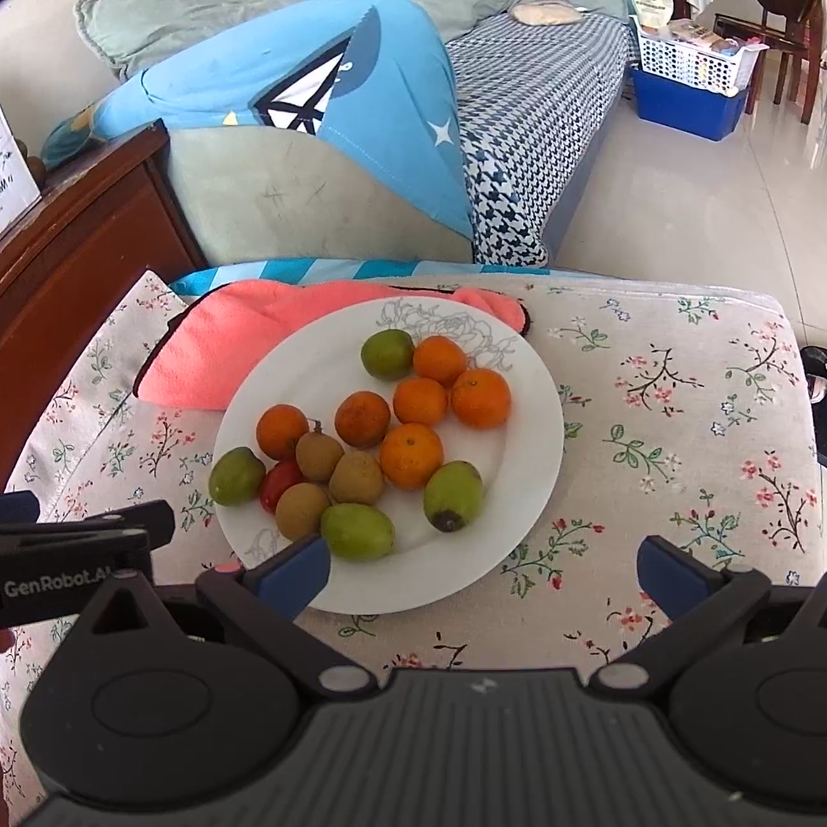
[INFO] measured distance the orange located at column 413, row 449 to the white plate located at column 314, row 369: 11.1 centimeters
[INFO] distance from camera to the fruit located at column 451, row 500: 21.5 centimeters
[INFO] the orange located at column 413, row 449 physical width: 3.0 centimeters
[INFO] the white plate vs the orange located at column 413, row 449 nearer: the orange
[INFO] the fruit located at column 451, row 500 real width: 2.7 centimeters
